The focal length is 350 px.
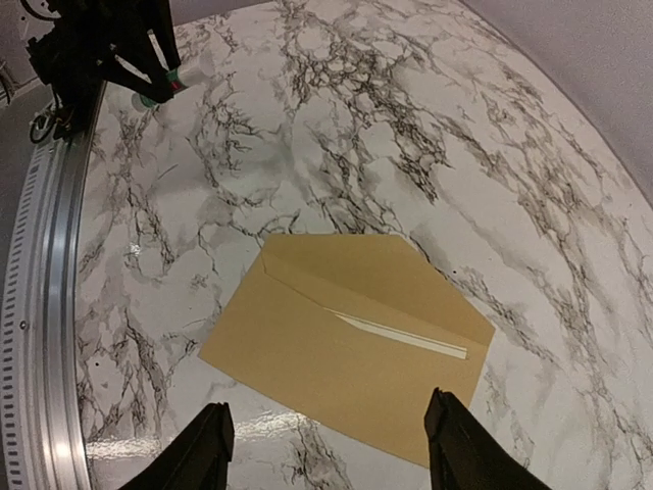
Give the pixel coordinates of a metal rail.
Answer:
(41, 307)

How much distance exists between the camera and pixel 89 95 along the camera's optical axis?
0.46 metres

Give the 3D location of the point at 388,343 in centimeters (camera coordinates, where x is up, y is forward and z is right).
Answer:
(-8.1, 27.4, 5.7)

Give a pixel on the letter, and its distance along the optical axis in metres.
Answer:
[403, 335], 0.276 metres

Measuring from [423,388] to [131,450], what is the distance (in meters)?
0.25

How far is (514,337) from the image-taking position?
0.27 m

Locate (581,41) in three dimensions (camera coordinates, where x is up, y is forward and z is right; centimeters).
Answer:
(31.1, 37.5, 40.5)

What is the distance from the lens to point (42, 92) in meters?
0.52

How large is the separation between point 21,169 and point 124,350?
1.269 ft

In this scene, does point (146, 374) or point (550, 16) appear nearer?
point (146, 374)

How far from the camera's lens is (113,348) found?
0.28 m

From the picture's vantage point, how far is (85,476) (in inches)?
8.71

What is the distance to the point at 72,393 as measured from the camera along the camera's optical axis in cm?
25.9

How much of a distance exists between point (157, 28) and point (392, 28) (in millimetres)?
438

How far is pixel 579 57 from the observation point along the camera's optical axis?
0.39m

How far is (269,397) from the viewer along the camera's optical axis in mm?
258

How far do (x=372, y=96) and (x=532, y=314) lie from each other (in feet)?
1.03

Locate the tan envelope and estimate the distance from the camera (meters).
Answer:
(347, 342), 0.276 meters

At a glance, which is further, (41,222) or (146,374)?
(41,222)

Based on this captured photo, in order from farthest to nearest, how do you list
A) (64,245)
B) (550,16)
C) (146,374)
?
1. (550,16)
2. (64,245)
3. (146,374)
